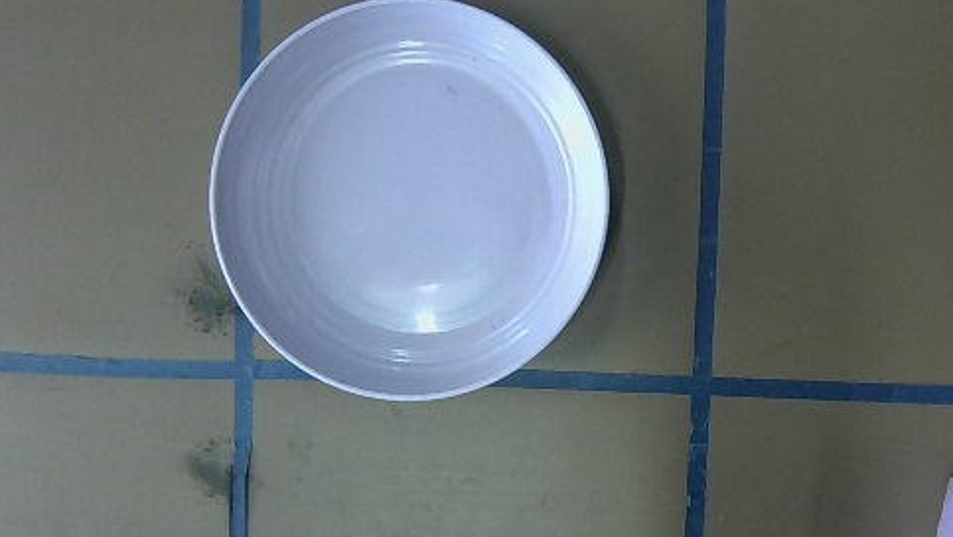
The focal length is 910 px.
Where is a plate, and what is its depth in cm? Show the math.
Location: (409, 188)
Edges: (210, 198), (606, 198)
Size in the image = 606 - 210 = 396 px
Actual size ≈ 19.3 cm
Depth = focal length · actual size / size in the image = 910 · 19.3 / 396 = 44.4 cm
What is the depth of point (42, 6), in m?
0.475
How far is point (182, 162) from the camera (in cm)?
47.4
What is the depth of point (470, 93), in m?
0.461
